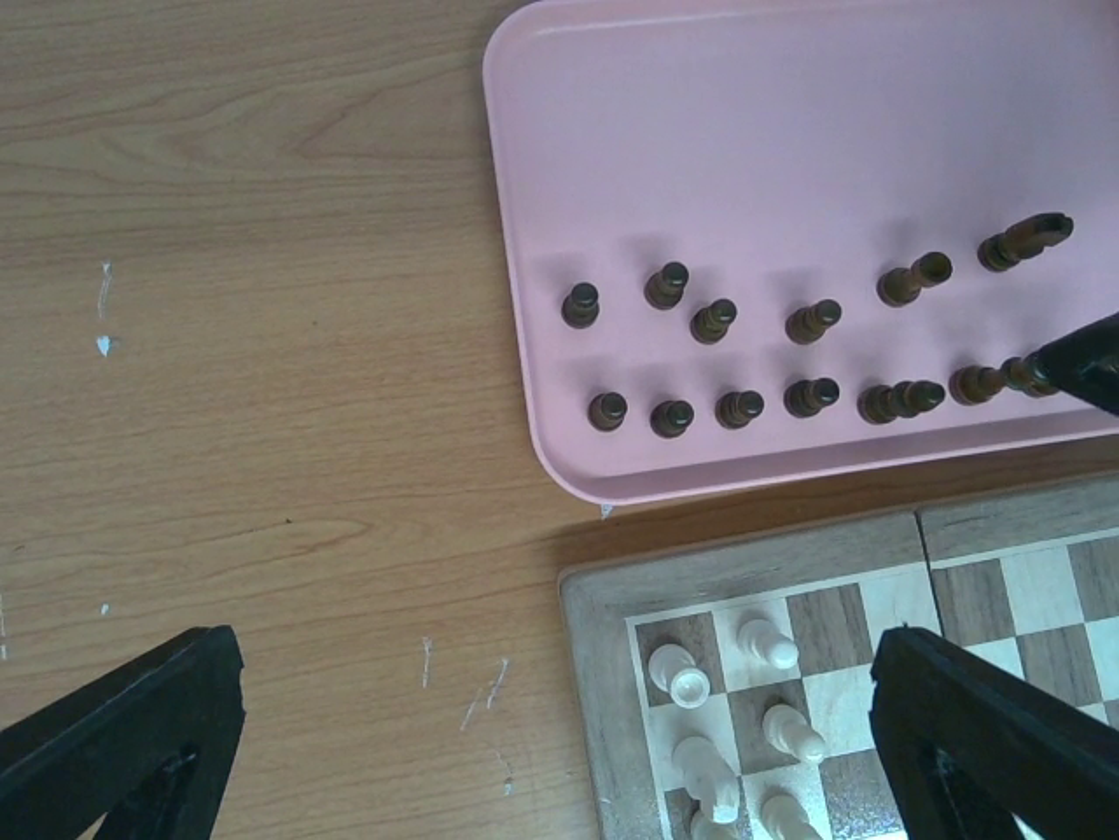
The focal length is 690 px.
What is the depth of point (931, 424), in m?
0.295
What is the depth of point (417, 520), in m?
0.278
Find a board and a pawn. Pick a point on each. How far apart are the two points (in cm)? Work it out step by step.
Board: pixel (1032, 602), depth ≈ 26.6 cm
Pawn: pixel (787, 730), depth ≈ 24.2 cm
Difference in the image plane ≈ 11.2 cm
Depth difference = 26.6 − 24.2 = 2.4 cm
Straight-line distance = √(difference in the image plane² + depth difference²) = √(11.2² + 2.4²) = 11.5 cm
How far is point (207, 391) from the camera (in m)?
0.279
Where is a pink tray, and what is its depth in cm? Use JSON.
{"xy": [787, 147], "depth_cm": 30.5}
